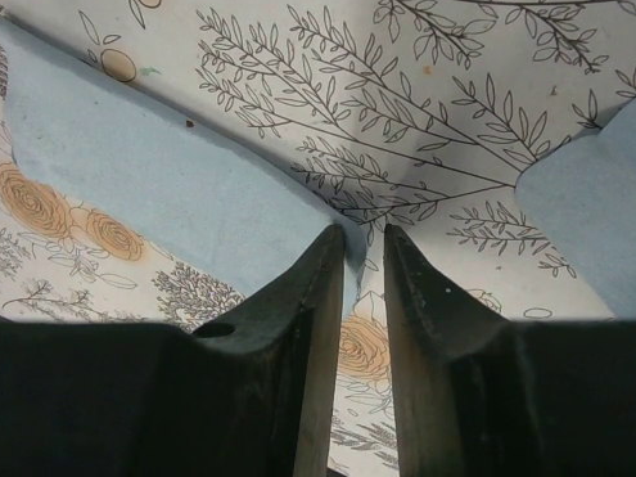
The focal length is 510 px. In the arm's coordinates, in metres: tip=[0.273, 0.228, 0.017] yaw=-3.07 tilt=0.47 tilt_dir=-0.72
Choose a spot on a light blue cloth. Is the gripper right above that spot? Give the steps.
Light blue cloth: pixel (108, 145)
Going straight down, the gripper lands at: (369, 223)
Offset right in the picture ≈ -0.093 m
Offset up in the picture ≈ 0.014 m
Picture right, in the arm's axes = (cos(yaw), sin(yaw)) = (cos(-3.07), sin(-3.07)) = (-0.997, -0.072)
Picture up, in the arm's axes = (-sin(yaw), cos(yaw)) = (0.072, -0.997)
Move = offset right × picture right + offset up × picture up = -0.093 × (-0.997, -0.072) + 0.014 × (0.072, -0.997) = (0.094, -0.007) m
Goal = tip + move = (0.273, 0.228) + (0.094, -0.007) = (0.367, 0.221) m
Length of the move = √(0.094² + (-0.007)²) = 0.094 m
Lined up (within 0.02 m)? 0.094 ≥ 0.02, so no
